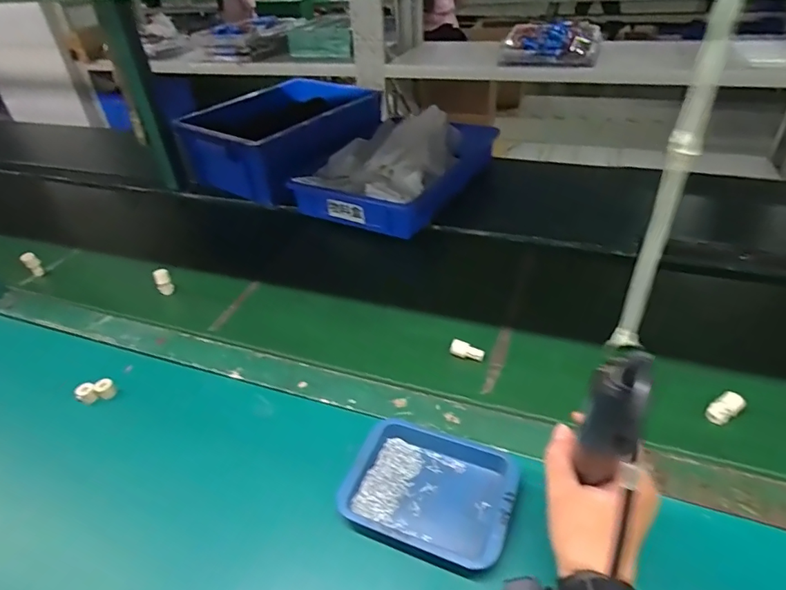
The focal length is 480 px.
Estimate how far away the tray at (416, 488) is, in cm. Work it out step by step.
Edges: (352, 464), (508, 526)
Physical span ≈ 16.7 cm
Apparent span = √((508 − 352)² + (526 − 464)²) = 168 px
Depth = focal length × physical span / apparent span = 480 × 16.7 / 168 = 47.7 cm
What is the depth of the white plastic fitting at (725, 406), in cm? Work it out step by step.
Edges: (708, 421), (741, 395)
Physical span ≈ 4.7 cm
Apparent span = √((741 − 708)² + (421 − 395)²) = 42 px
Depth = focal length × physical span / apparent span = 480 × 4.7 / 42 = 53.7 cm
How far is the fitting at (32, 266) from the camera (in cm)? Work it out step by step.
Edges: (22, 253), (43, 275)
Physical span ≈ 5.4 cm
Apparent span = √((43 − 22)² + (275 − 253)²) = 30 px
Depth = focal length × physical span / apparent span = 480 × 5.4 / 30 = 86.4 cm
